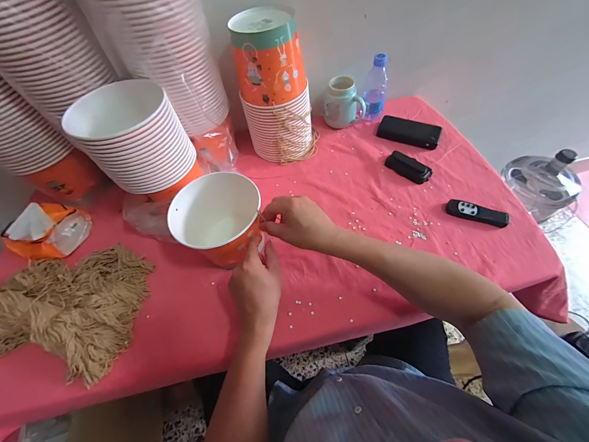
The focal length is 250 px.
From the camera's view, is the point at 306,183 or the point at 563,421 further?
the point at 306,183

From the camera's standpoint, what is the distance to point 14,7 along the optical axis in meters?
0.344

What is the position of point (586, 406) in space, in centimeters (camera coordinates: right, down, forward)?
(26.1, 16.6, 22.2)

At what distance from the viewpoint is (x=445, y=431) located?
0.281 meters

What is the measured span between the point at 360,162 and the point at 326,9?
0.462 meters

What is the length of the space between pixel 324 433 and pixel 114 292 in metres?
0.436

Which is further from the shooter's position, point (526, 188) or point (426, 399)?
point (526, 188)

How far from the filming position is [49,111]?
46.3 cm

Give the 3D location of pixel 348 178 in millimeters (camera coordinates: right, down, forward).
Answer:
(136, -108, 628)

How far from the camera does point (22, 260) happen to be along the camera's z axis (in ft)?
1.855

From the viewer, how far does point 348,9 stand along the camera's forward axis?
68.1 cm

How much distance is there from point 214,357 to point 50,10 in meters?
0.603

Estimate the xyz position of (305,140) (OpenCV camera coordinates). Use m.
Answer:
(0.029, -0.218, 0.675)

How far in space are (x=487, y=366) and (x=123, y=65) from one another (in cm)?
73.0

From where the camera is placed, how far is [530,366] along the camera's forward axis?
26.5 cm

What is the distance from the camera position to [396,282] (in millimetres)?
389

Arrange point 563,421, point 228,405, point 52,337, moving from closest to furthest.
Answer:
point 563,421
point 228,405
point 52,337

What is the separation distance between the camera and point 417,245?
51.6cm

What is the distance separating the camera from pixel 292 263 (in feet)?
1.690

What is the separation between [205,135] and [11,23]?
0.951ft

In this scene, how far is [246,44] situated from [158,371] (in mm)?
604

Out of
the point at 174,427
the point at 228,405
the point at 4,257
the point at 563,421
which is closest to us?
the point at 563,421

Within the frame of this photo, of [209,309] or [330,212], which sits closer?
[209,309]
